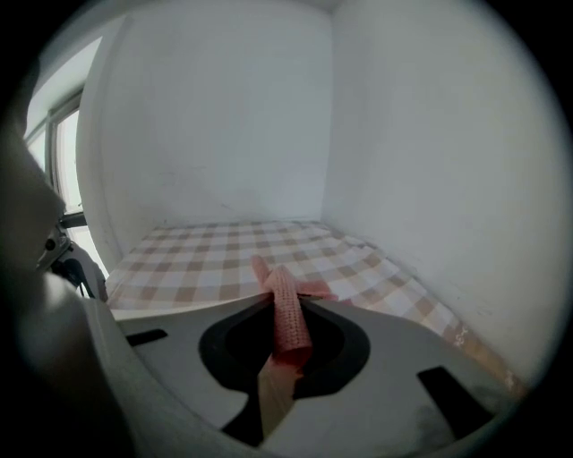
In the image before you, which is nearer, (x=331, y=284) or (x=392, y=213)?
(x=331, y=284)

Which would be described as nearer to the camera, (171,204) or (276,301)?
(276,301)

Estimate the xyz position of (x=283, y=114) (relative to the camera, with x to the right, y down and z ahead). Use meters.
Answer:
(-0.014, -0.406, 0.414)

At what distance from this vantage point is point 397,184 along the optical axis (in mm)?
265

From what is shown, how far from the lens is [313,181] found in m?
0.544

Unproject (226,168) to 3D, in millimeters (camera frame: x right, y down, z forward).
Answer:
(-213, -202, 436)

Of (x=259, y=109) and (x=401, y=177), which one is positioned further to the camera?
(x=259, y=109)

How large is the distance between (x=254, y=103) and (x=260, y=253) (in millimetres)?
502

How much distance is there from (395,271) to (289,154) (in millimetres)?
495

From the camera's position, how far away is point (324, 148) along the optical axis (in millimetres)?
504

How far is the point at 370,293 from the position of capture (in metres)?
0.201

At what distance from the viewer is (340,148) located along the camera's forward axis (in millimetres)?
442

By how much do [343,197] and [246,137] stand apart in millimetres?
405

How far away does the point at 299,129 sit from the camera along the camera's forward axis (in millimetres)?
450

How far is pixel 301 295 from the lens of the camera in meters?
0.094

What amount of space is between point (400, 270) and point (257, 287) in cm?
30.2

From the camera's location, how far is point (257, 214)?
52.6 centimetres

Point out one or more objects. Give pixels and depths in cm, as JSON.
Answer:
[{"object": "pink cloth", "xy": [286, 309], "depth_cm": 7.9}]
